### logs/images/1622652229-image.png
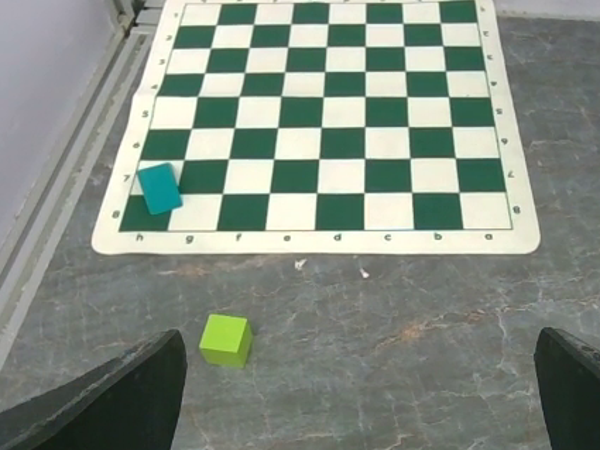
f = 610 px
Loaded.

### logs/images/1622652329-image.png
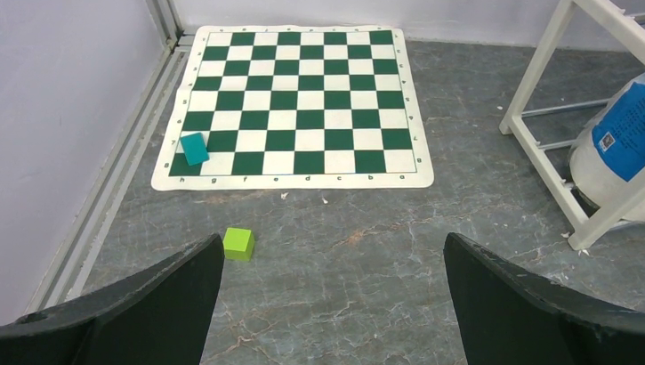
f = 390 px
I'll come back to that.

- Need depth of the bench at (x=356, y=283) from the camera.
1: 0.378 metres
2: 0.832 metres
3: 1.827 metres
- 1
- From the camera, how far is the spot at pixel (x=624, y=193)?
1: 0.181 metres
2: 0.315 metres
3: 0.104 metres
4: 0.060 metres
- 2
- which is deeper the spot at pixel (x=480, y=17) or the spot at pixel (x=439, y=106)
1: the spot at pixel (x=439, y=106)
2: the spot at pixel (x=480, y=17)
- 2
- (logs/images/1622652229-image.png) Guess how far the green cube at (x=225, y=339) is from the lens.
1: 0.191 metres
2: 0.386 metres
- 2
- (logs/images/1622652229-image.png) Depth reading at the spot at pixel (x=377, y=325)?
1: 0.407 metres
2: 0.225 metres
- 1
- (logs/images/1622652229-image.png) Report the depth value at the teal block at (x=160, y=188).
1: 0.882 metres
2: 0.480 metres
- 2
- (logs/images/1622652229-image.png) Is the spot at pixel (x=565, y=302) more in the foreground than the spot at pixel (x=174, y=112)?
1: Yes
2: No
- 1
